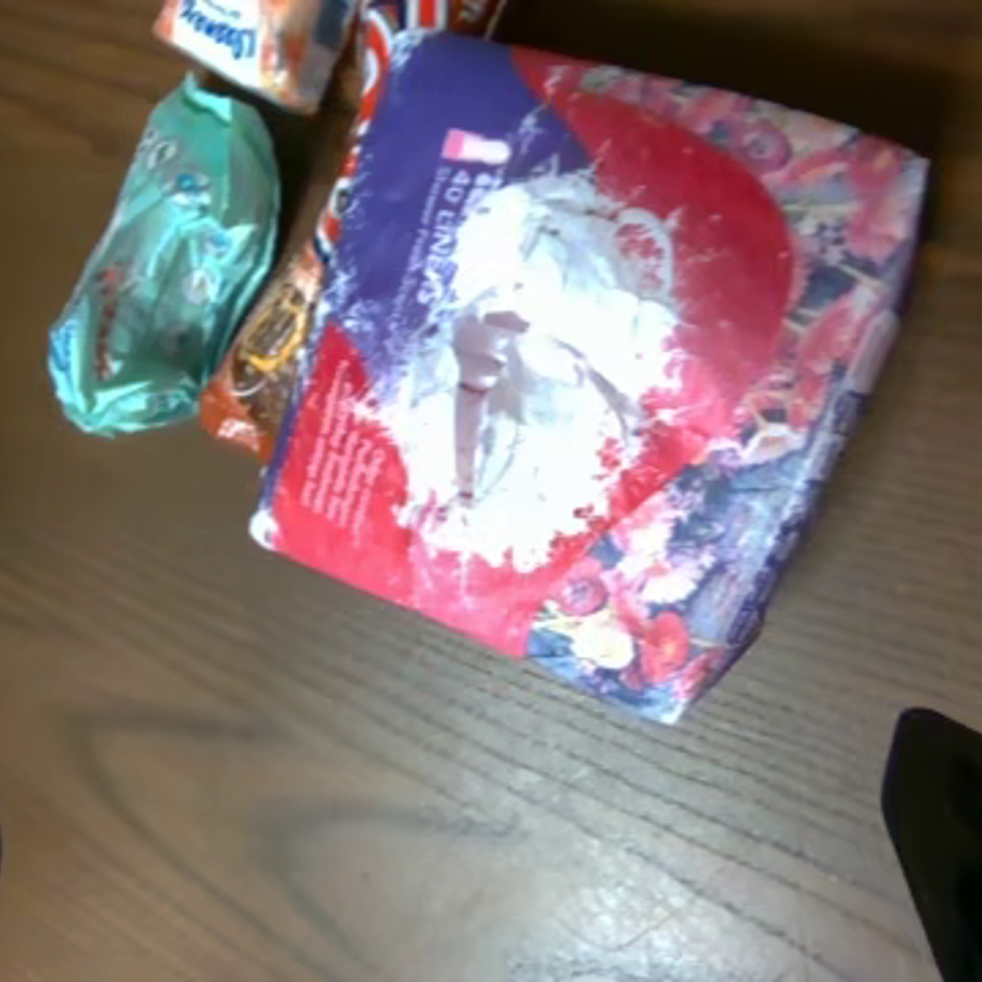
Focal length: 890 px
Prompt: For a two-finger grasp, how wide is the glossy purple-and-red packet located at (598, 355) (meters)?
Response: 0.114

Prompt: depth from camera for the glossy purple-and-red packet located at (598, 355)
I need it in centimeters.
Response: 17.7

